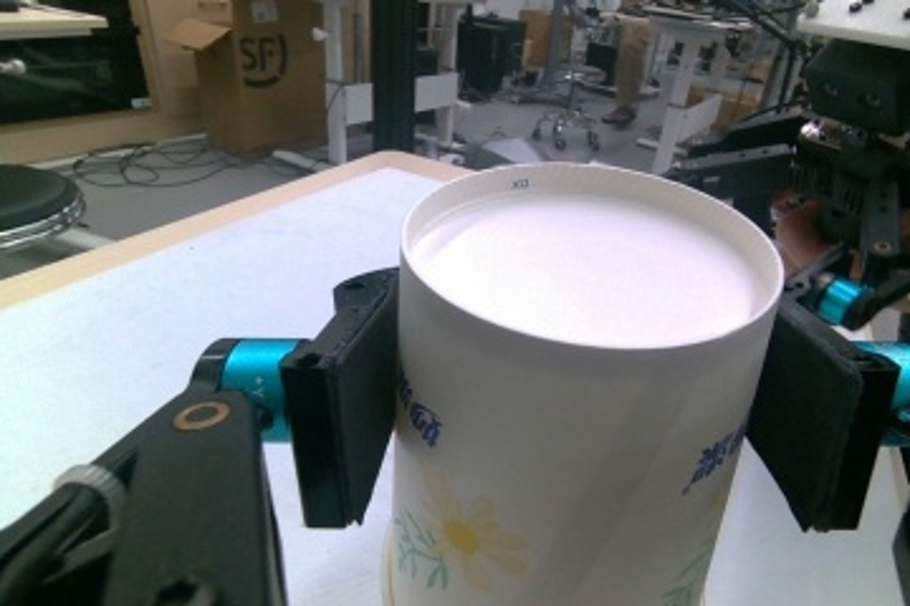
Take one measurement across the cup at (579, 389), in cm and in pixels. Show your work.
Actual size ≈ 5.4 cm
Endpoints: (399, 380), (753, 399)
Size in pixels = √((753 − 399)² + (399 − 380)²) = 355 px
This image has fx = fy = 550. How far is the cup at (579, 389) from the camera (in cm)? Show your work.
Depth = focal length × actual size / size in pixels = 550 × 5.4 / 355 = 8.4 cm
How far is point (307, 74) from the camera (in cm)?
246.0
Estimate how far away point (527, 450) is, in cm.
7.5
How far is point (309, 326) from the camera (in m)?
0.35
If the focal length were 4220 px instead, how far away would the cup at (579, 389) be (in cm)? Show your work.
Depth = focal length × actual size / size in pixels = 4220 × 5.4 / 355 = 64.2 cm
